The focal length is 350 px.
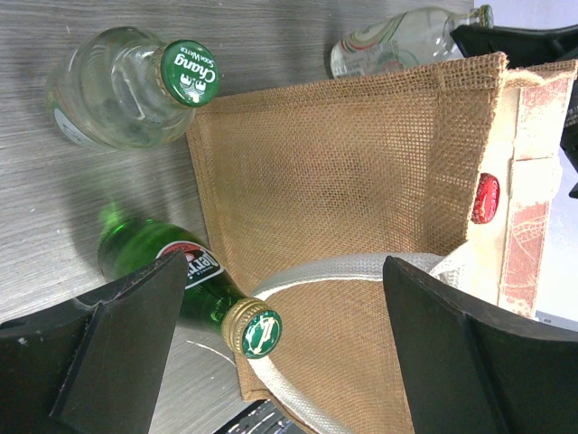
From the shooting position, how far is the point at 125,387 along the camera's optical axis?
3.73 inches

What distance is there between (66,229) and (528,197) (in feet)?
1.209

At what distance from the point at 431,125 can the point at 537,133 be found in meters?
0.147

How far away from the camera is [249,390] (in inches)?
16.37

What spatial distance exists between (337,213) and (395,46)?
0.239m

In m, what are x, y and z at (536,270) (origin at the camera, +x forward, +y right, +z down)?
(0.313, 0.221, 0.047)

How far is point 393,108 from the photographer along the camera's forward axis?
0.180m

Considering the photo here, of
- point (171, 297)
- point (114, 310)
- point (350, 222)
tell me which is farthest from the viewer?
point (350, 222)

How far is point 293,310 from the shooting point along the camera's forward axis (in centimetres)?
30.7

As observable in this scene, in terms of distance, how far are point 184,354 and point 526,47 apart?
0.427 metres

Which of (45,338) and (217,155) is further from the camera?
(217,155)

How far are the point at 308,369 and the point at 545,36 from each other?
13.77 inches

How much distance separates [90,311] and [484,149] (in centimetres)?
15.0

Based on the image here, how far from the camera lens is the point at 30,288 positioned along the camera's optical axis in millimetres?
260

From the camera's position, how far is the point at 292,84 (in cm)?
39.9

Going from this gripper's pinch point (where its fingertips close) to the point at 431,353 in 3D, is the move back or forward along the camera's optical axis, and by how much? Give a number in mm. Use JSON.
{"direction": "back", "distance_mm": 49}

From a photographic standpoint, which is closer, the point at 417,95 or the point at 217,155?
the point at 417,95

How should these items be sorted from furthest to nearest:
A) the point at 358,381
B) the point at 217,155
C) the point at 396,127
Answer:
the point at 217,155, the point at 358,381, the point at 396,127

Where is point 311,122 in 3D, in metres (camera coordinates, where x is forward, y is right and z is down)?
(0.224, 0.014, -0.061)

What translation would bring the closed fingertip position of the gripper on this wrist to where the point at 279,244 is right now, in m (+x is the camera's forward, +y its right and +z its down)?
(0.136, -0.006, 0.004)

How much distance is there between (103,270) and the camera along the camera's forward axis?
271 mm

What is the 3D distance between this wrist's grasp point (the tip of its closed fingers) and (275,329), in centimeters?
4.6

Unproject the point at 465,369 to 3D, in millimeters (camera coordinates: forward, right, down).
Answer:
(81, 41, 35)

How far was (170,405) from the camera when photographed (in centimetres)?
35.4

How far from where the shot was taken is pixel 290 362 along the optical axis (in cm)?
33.5

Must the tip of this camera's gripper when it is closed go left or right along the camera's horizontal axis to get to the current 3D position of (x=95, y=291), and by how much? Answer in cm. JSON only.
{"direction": "left", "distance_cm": 5.2}

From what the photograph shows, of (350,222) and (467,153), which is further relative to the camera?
(350,222)
